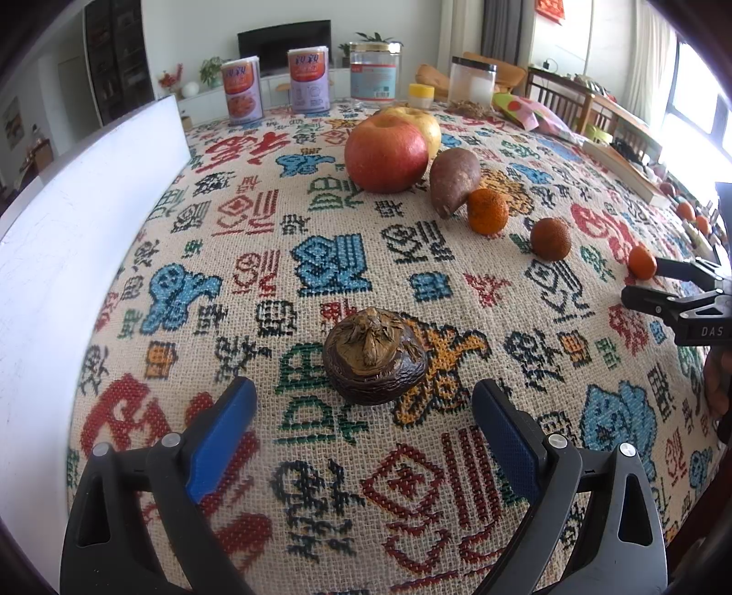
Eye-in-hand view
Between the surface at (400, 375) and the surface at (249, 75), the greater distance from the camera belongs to the surface at (249, 75).
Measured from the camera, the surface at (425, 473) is 0.094 m away.
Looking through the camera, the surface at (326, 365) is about 0.105 m away.
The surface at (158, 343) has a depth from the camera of 0.128 m.
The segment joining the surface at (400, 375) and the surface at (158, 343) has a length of 0.131 m.
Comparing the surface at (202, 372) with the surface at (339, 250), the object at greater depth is the surface at (339, 250).
